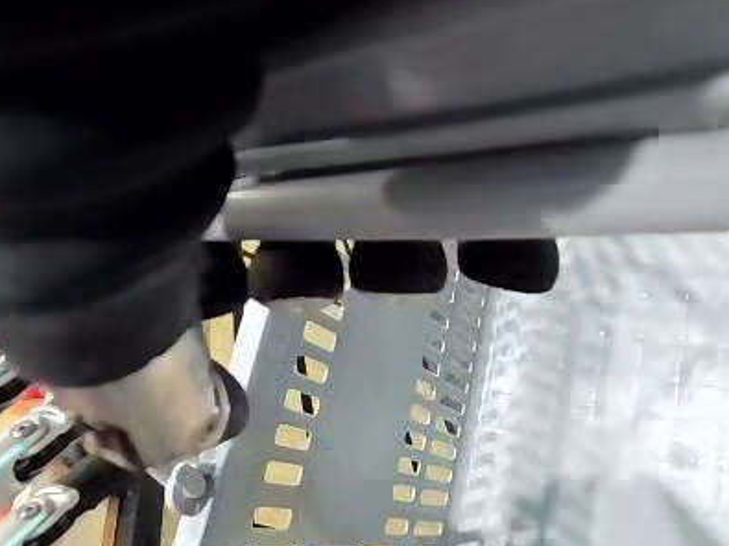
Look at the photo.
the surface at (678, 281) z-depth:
310 millimetres
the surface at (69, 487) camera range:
171 millimetres
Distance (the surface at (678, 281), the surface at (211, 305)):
274 millimetres
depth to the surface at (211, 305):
113 millimetres
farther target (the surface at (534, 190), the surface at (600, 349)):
The surface at (600, 349)
